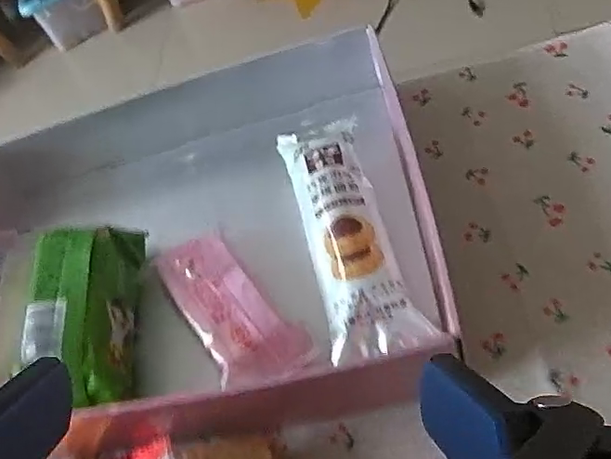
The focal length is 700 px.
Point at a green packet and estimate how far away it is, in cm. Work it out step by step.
Pixel: (87, 270)
Opposite edges: (25, 311), (135, 320)
Size in pixels = √((135 - 25)² + (320 - 311)²) = 110 px
True size ≈ 5.2 cm
Distance = focal length · true size / size in pixels = 700 · 5.2 / 110 = 33.1 cm
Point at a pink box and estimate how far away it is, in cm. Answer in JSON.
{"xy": [186, 161], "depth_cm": 41.1}
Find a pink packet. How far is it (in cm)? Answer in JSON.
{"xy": [253, 346], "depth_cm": 28.2}
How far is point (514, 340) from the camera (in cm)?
27.1
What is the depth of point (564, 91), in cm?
34.3
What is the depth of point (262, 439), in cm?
26.7
